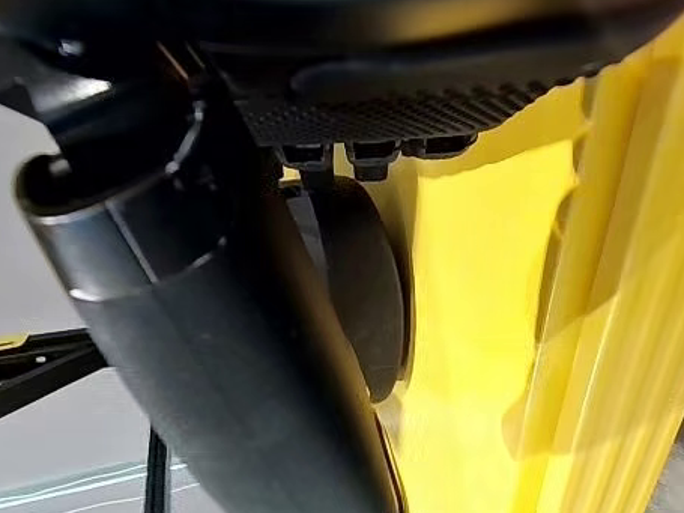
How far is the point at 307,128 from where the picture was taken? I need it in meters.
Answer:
0.075
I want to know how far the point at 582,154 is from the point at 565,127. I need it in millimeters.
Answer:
10
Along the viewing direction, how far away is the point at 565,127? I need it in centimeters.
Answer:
12.3
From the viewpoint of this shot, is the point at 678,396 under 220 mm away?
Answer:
yes
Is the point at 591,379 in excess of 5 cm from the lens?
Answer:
yes
